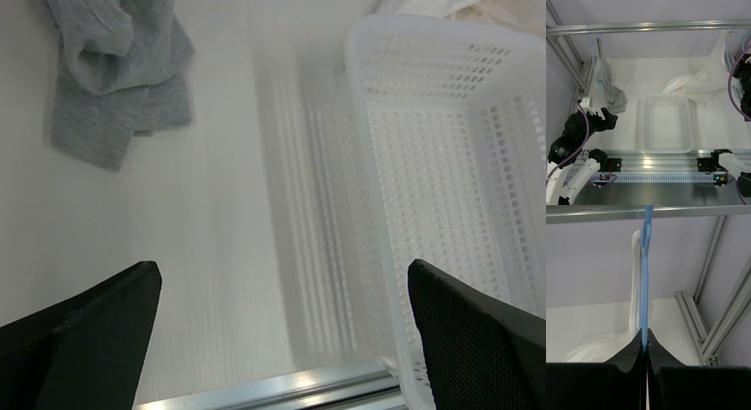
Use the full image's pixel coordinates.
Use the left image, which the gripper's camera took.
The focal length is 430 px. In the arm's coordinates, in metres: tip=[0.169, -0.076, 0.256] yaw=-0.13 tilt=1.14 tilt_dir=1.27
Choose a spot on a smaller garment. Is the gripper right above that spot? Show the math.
Smaller garment: at (106, 50)
Going straight down, the gripper lands at: (184, 301)
Offset right in the picture ~ -0.076 m
Offset up in the picture ~ 0.168 m
Picture right, in the arm's axes = (cos(yaw), sin(yaw)) = (cos(-0.13), sin(-0.13)) = (0.992, -0.130)
Picture up, in the arm's axes = (-sin(yaw), cos(yaw)) = (0.130, 0.992)
Move = offset right * picture right + offset up * picture up = -0.076 * (0.992, -0.130) + 0.168 * (0.130, 0.992) = (-0.054, 0.177) m
Goal = tip + move = (0.169, -0.076) + (-0.054, 0.177) = (0.115, 0.101) m
Length of the move = sqrt((-0.054)**2 + 0.177**2) = 0.185 m
Lined up (within 0.02 m)? 0.185 >= 0.02, so no
